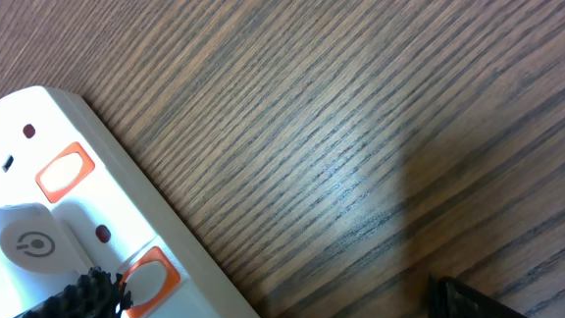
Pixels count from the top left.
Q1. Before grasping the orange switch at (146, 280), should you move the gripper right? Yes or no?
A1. No

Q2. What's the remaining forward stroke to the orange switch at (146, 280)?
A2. 13mm

